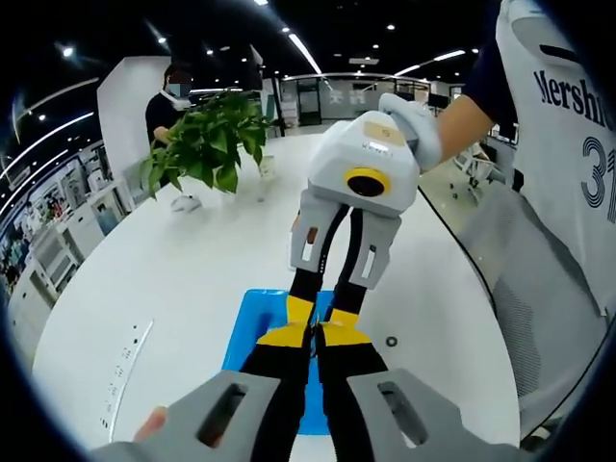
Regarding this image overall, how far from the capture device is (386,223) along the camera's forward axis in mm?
156

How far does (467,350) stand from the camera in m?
0.178

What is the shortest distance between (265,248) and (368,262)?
0.924ft

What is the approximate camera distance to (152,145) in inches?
16.11

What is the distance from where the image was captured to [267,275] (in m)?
0.338

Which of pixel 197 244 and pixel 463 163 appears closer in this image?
pixel 197 244

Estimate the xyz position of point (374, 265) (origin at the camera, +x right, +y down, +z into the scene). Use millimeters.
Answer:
(49, 25, 150)

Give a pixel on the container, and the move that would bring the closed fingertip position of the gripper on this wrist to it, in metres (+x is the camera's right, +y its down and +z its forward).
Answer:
[252, 332], offset (-0.081, 0.072, 0.119)

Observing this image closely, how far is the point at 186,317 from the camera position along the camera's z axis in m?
0.264

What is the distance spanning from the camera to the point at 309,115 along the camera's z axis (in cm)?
570.9

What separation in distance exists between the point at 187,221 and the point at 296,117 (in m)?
6.425

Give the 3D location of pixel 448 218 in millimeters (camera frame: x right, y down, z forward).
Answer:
(1388, -136, 1736)

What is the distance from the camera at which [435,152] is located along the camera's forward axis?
0.353 feet

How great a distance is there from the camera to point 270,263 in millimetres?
362

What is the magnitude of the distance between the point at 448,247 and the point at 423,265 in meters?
0.087

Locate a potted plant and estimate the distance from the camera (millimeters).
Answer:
(207, 144), 385 millimeters

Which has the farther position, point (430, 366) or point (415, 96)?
point (415, 96)

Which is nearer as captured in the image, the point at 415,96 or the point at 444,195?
the point at 444,195

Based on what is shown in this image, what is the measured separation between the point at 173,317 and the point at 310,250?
28.5cm
